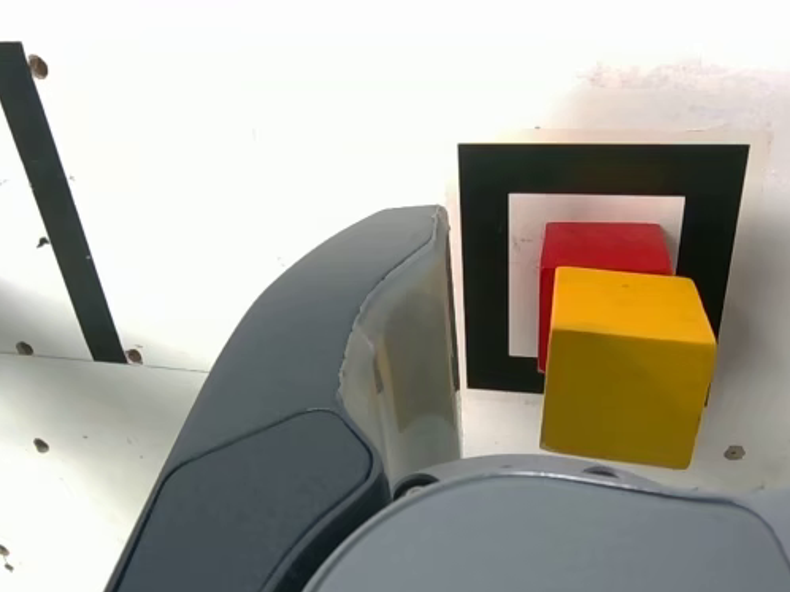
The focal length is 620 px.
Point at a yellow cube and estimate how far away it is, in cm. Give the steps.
Position in the image: (632, 340)
Edge pixels: (549, 359), (711, 376)
Size in pixels = sqrt((711 - 549)**2 + (376 - 359)**2) = 163 px
Real size ~ 4.0 cm
Depth = focal length * real size / size in pixels = 620 * 4.0 / 163 = 15.2 cm
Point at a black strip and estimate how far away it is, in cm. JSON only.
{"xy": [5, 57], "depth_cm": 24.4}
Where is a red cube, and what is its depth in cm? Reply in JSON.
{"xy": [632, 248], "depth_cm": 20.5}
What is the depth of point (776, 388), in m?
0.24
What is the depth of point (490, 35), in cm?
20.4
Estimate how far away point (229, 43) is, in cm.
22.3
